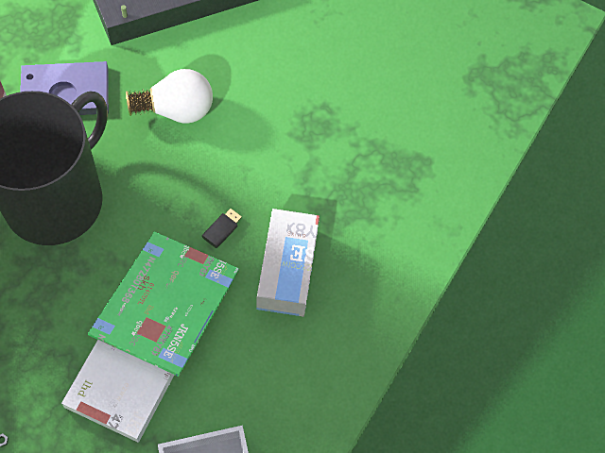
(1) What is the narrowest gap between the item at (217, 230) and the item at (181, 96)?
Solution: 9.9 centimetres.
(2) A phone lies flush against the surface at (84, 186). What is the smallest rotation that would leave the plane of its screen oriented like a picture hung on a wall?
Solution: 1 deg.
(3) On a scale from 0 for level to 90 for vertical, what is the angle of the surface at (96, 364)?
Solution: 0 deg.
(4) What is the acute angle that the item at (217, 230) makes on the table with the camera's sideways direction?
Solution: 51 deg.
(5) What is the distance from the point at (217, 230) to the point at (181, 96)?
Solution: 13.6 centimetres.
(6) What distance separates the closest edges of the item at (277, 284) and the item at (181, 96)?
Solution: 12.8 centimetres.
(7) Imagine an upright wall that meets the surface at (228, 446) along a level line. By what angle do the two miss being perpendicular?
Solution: 0 deg.
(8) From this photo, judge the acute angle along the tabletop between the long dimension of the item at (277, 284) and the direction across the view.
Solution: 82 deg.
